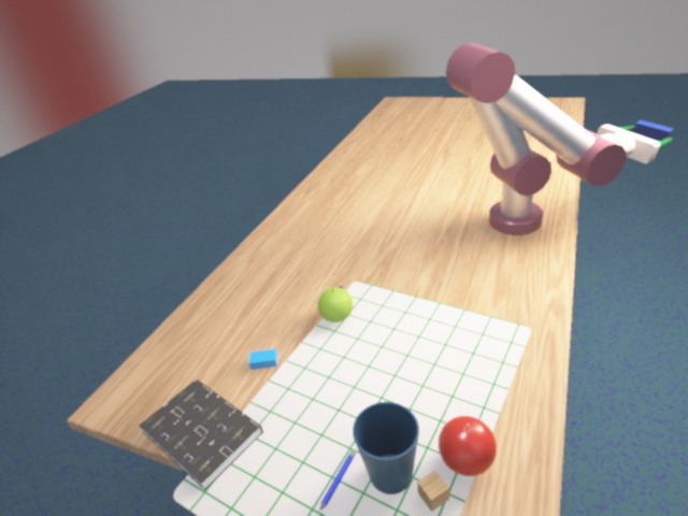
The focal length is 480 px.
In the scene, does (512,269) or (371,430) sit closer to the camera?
(371,430)

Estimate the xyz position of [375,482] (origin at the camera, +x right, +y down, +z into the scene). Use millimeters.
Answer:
(43, 304, 655)

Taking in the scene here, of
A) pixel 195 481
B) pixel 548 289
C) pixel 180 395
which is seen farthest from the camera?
pixel 548 289

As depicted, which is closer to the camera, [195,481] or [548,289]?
[195,481]

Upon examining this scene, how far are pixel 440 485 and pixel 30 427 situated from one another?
179.5 centimetres

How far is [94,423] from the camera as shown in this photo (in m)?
0.835

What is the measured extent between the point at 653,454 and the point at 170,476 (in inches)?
59.21

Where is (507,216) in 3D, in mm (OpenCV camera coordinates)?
(389, -98, 1145)

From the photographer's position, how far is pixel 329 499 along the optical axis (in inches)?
26.17

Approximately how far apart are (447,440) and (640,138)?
2.779 ft

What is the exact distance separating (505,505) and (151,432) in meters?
0.546

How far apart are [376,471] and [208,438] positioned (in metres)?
0.288

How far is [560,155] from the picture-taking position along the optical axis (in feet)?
3.363

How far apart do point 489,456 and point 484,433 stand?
28 mm

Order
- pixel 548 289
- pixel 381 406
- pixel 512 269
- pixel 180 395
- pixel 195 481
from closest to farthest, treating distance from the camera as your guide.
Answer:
pixel 381 406, pixel 195 481, pixel 180 395, pixel 548 289, pixel 512 269

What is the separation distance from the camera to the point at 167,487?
5.076 feet

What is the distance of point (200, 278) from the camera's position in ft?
8.138

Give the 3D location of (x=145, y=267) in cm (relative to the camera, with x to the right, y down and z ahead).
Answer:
(-108.5, 5.0, 263.7)

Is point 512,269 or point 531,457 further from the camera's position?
point 512,269

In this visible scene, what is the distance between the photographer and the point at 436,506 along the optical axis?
2.105 feet

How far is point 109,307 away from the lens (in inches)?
93.41

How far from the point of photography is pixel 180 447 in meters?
0.748

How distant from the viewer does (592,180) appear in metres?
1.015
